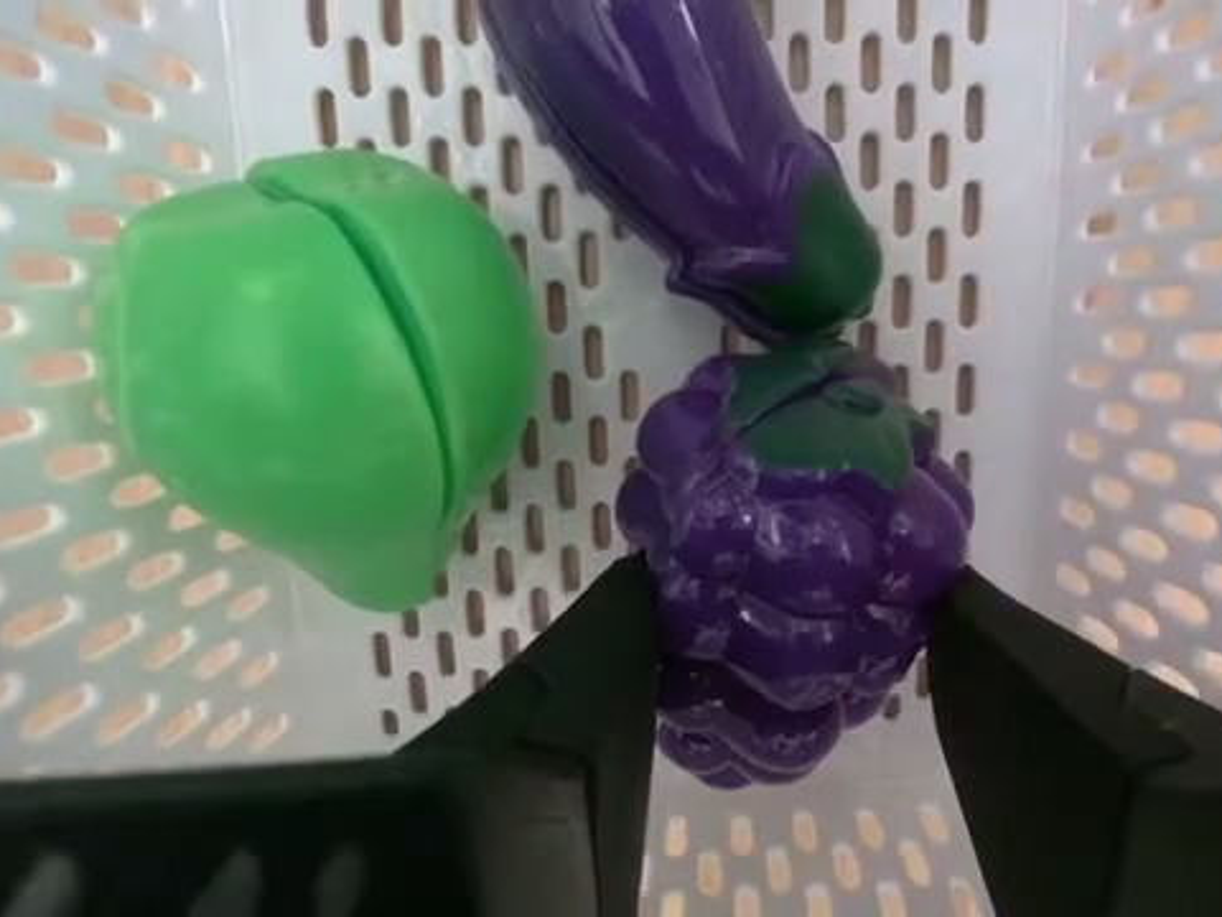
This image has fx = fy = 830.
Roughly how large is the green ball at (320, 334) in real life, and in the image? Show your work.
Actual span ≈ 4.4 cm
Edge pixels: (214, 523), (416, 166)
Apparent span = √((416 − 214)² + (523 − 166)²) = 410 px
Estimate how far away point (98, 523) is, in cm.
9.5
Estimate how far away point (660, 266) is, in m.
0.121
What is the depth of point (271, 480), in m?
0.079
